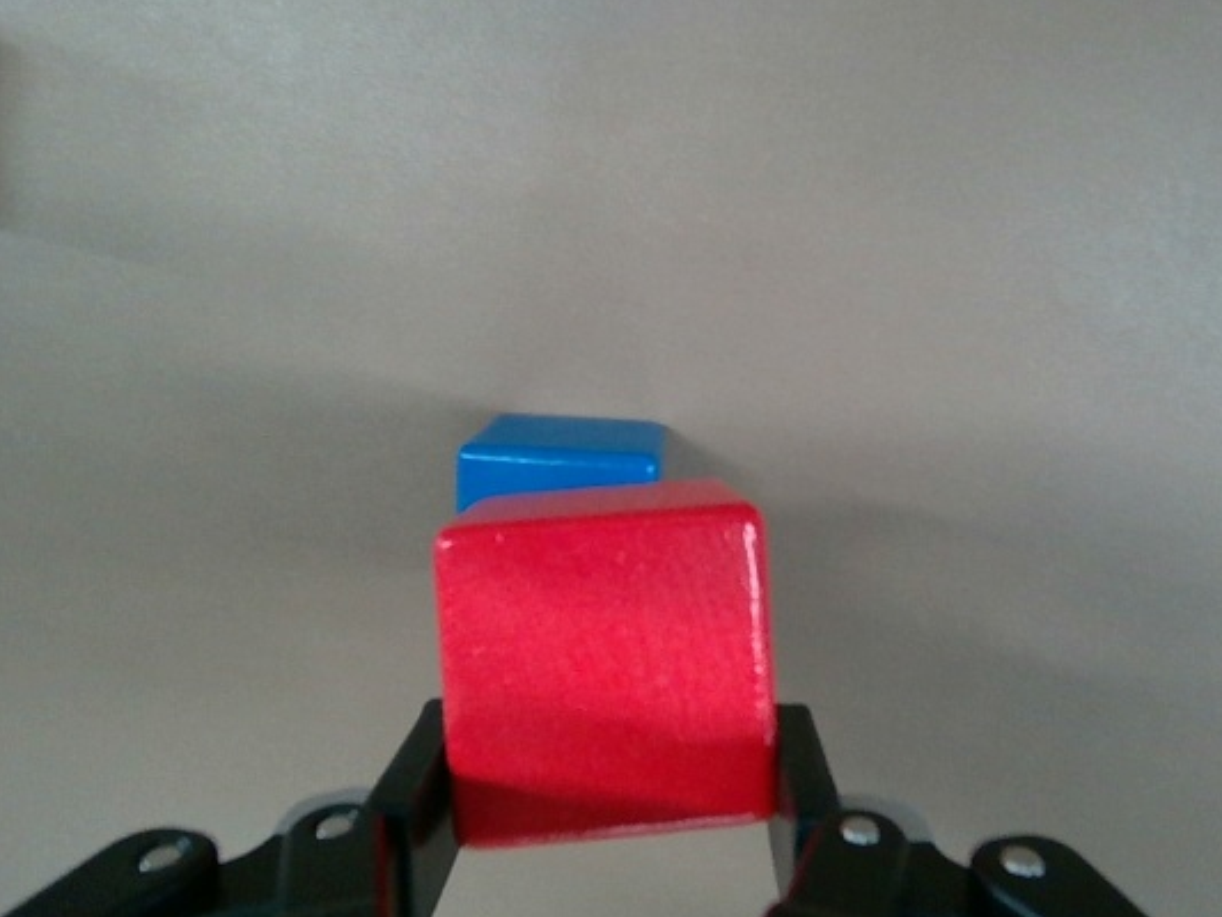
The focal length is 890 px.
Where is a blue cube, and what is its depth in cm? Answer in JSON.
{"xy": [558, 459], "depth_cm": 21.4}
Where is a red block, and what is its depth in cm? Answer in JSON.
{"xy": [608, 670], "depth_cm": 13.4}
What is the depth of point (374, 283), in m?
0.26
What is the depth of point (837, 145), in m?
0.25
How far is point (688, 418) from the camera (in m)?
0.26
